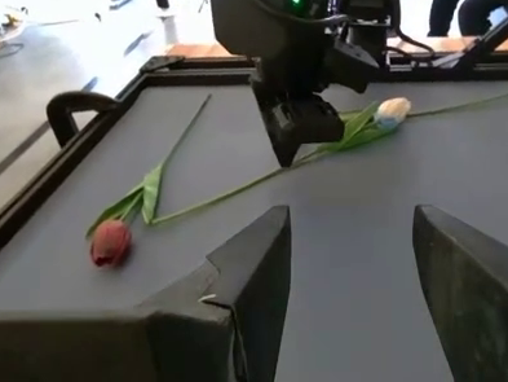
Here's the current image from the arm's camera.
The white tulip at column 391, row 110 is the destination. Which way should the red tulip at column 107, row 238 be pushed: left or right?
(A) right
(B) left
A
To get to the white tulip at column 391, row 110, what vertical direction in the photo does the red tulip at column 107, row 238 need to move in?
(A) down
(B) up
B
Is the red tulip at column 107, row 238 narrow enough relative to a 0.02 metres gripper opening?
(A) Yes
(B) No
B
